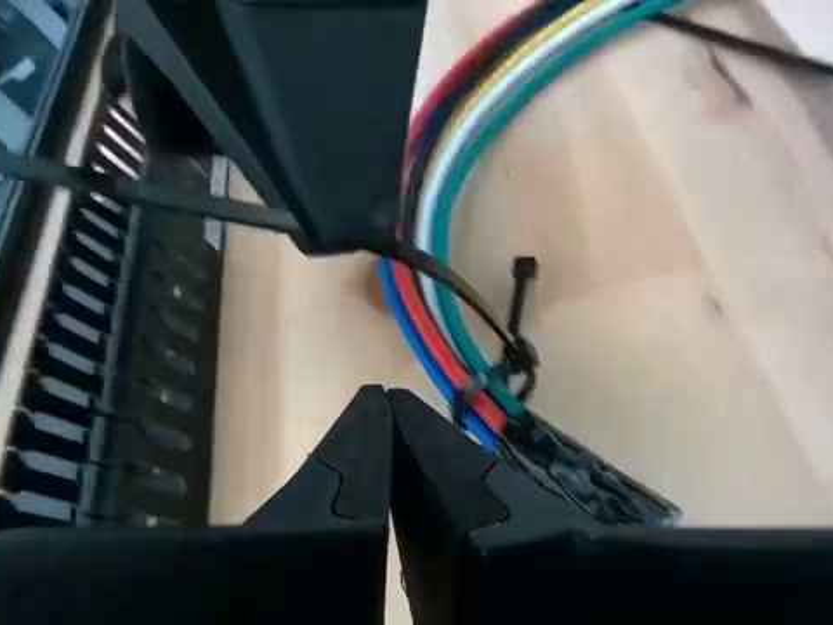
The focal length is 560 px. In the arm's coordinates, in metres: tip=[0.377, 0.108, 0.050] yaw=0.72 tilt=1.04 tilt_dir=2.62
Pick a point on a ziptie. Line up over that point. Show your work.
Ziptie: at (479, 313)
Spot straight below the gripper: (485, 492)
Gap right in the image ≈ 0.010 m
Gap up in the image ≈ 0.047 m
Image right, in the arm's axes = (cos(yaw), sin(yaw)) = (cos(0.72), sin(0.72)) = (0.752, 0.659)
Image up, in the arm's axes = (-sin(yaw), cos(yaw)) = (-0.659, 0.752)
Move = gap right * image right + gap up * image up = 0.010 * (0.752, 0.659) + 0.047 * (-0.659, 0.752) = (-0.023, 0.042) m
Target = tip + move = (0.377, 0.108) + (-0.023, 0.042) = (0.354, 0.150) m
Distance to move = sqrt((-0.023)^2 + 0.042^2) = 0.048 m
Lined up before moving (within 0.02 m)? 0.048 >= 0.02, so no
